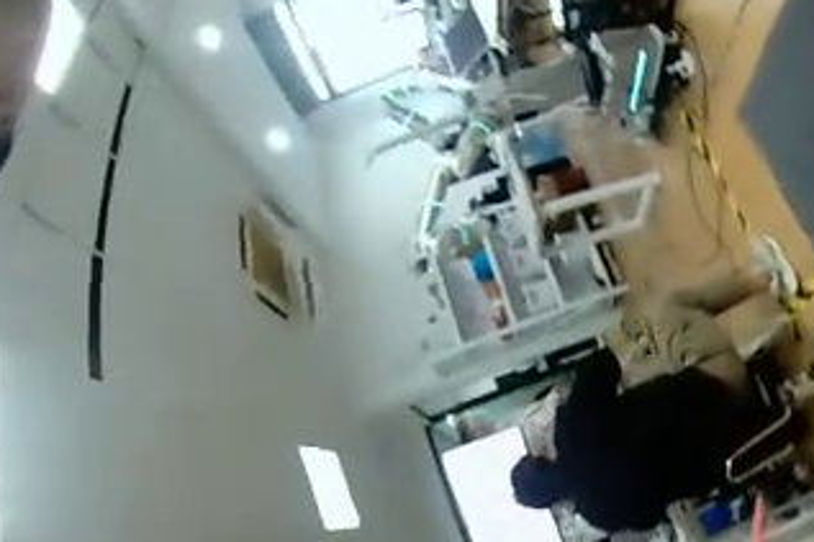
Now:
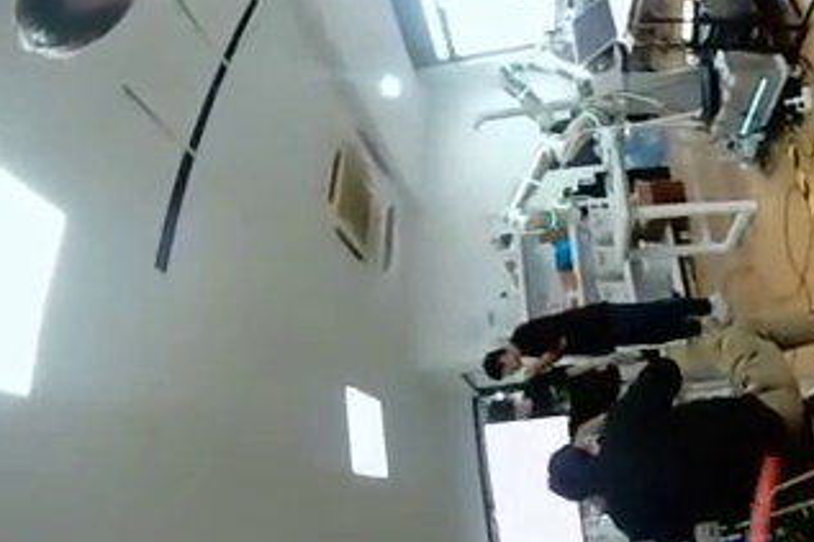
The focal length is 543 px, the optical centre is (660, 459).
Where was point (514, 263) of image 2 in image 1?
[436, 285]
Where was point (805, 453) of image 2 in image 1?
[756, 412]
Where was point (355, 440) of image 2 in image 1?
[320, 497]
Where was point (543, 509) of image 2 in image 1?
[516, 523]
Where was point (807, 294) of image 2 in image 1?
[727, 253]
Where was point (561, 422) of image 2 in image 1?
[514, 434]
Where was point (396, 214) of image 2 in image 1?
[311, 264]
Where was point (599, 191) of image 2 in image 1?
[503, 195]
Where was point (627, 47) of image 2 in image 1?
[502, 50]
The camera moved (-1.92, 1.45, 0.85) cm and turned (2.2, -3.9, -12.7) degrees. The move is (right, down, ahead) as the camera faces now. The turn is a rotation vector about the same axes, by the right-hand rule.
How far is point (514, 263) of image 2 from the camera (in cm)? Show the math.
In image 1: (436, 285)
Lens distortion: too large to triangulate
Estimated depth ≈ 436.9 cm
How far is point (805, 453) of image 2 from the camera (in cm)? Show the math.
In image 1: (756, 412)
Lens distortion: small
Without the rotation = (756, 412) rotated by (-2.2, 3.9, 12.7) degrees = (800, 459)
Parallax in y = 459 − 453 = 6 px, too small to triangulate
Estimated depth ≈ 154.9 cm
